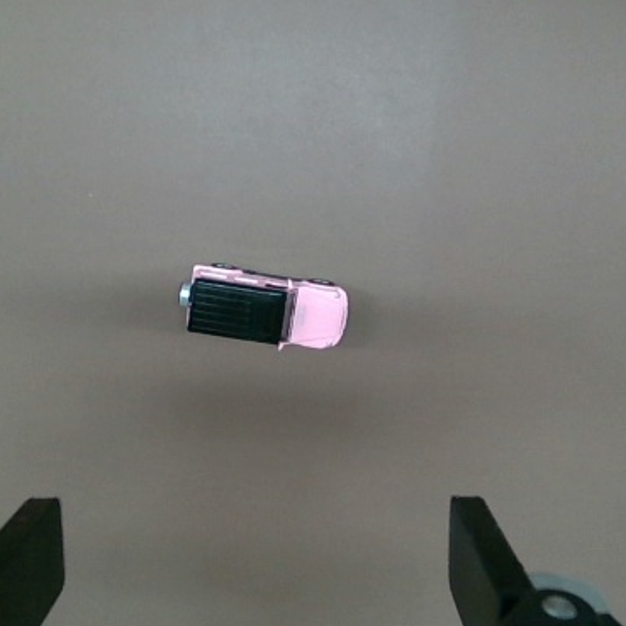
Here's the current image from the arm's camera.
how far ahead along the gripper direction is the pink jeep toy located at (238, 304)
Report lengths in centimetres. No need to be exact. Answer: about 33 centimetres
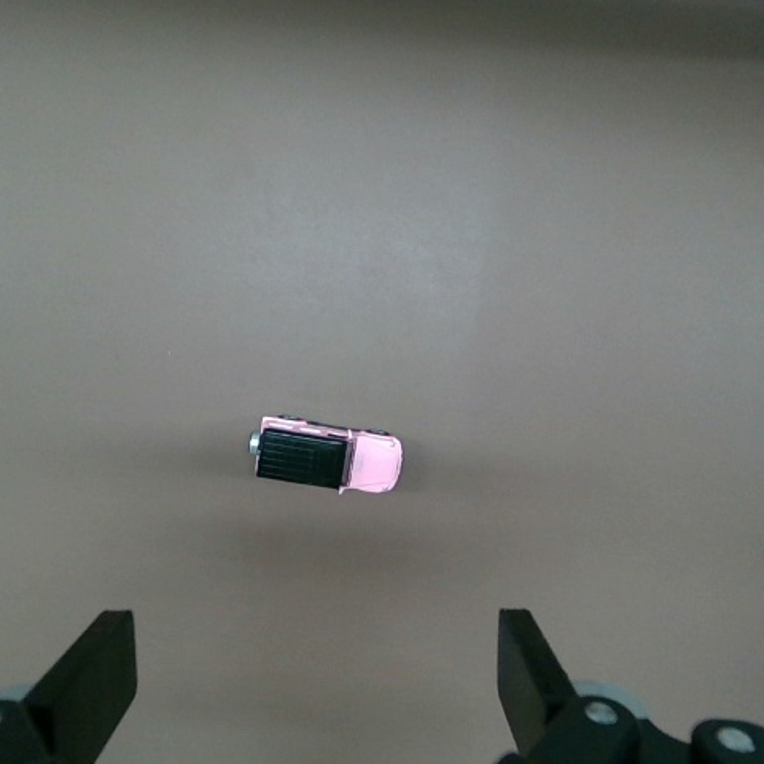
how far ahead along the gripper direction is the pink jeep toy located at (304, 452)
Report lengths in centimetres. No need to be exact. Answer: about 35 centimetres
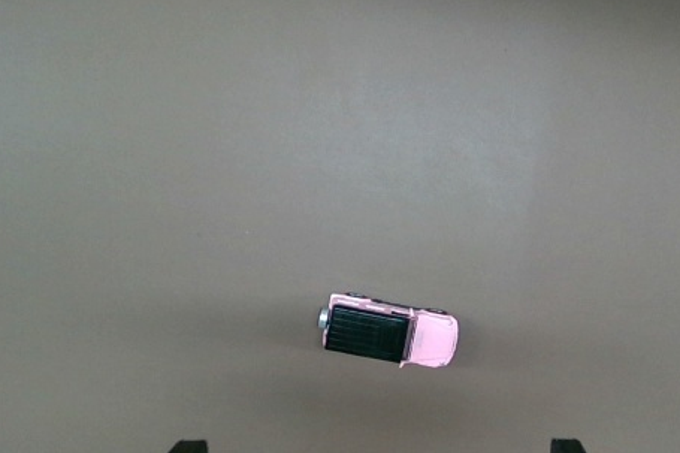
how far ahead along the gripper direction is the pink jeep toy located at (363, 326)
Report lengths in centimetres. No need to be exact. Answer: about 35 centimetres
